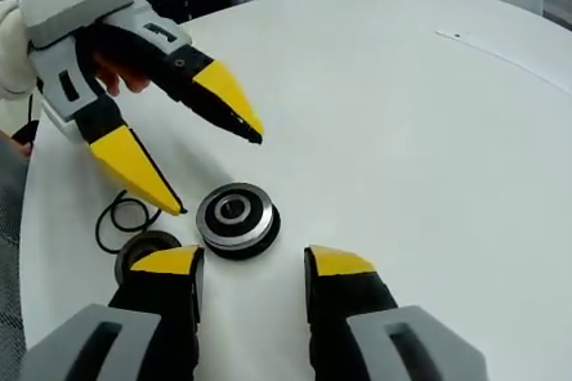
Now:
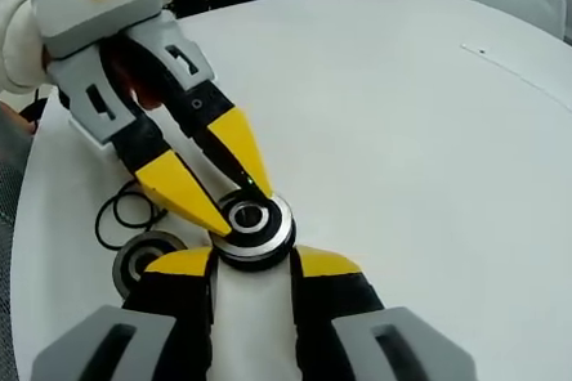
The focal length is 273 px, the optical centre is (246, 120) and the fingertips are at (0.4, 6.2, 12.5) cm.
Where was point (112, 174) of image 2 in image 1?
[108, 184]
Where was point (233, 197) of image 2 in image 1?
[220, 192]
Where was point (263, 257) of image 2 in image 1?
[246, 245]
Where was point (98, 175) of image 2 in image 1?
[95, 187]
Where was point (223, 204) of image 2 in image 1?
[211, 198]
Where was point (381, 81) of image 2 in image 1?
[357, 74]
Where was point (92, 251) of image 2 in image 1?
[92, 256]
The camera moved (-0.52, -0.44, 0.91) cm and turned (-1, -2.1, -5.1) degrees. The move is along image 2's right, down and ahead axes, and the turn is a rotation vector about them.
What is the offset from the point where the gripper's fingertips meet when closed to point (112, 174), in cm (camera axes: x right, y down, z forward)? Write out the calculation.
In image 1: (108, 184)
Lens distortion: too large to triangulate
Depth ~ 18.6 cm
Right of the camera ~ -10.1 cm
Down from the camera ~ 4.1 cm
From the fingertips = (right, down, depth) - fingertips = (-10.1, 4.1, 18.6) - (0.4, 6.2, 12.5) = (-10.5, -2.1, 6.1) cm
Is that point where the fingertips would close? no
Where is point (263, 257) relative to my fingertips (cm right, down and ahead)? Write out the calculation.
In image 1: (246, 245)
Lens distortion: too large to triangulate
Depth ~ 11.0 cm
Right of the camera ~ 0.7 cm
Down from the camera ~ 6.1 cm
From the fingertips = (right, down, depth) - fingertips = (0.7, 6.1, 11.0) - (0.4, 6.2, 12.5) = (0.3, -0.1, -1.5) cm
Is that point where the fingertips would close? yes
